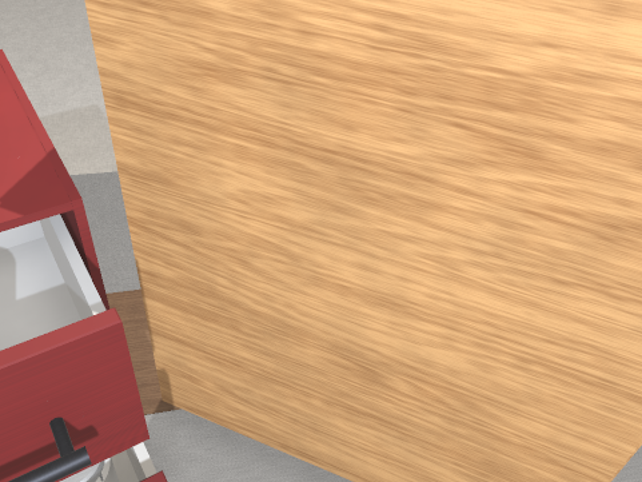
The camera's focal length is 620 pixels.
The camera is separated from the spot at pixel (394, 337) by 53.2cm.
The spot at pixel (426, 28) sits 35.3cm from the camera.
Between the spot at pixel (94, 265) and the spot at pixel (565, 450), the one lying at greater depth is the spot at pixel (565, 450).
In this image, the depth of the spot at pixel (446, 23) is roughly 34.7cm.
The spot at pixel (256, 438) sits 74.5cm from the camera.
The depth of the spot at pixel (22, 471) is 37.6cm.
